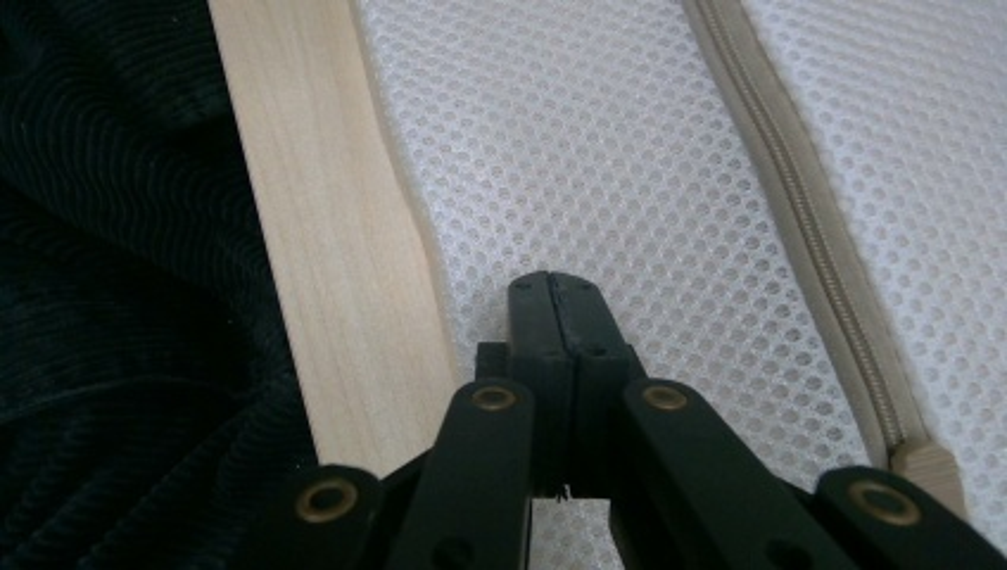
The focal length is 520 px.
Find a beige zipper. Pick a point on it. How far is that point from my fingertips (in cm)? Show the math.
Where the fingertips would meet: at (543, 314), depth ≈ 11.2 cm
Beige zipper: at (806, 203), depth ≈ 11.2 cm
Forward = object depth - fingertip depth = 11.2 - 11.2 = 0.0 cm
Right of the fingertips ≈ 5.7 cm
Down from the fingertips ≈ -2.4 cm
Total distance = √(forward² + right² + down²) = √(0.0² + 5.7² + (-2.4)²) = 6.2 cm
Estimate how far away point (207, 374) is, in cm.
15.4
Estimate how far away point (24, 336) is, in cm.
13.3
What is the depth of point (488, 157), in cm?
12.1
